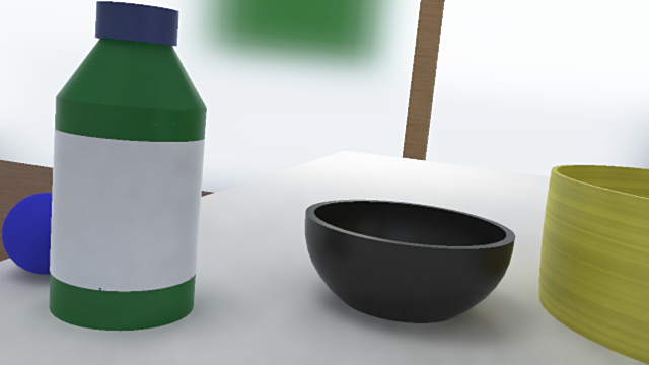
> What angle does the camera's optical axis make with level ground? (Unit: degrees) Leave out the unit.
9
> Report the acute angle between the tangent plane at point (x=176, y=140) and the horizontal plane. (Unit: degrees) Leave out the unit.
88
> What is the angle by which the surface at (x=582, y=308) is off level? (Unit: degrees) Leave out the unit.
85
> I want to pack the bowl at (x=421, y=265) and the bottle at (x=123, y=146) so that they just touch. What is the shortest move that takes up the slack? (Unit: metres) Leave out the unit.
0.047
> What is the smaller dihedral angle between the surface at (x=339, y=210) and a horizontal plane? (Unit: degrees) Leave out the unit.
87
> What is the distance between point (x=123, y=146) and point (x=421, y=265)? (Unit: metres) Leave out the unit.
0.118
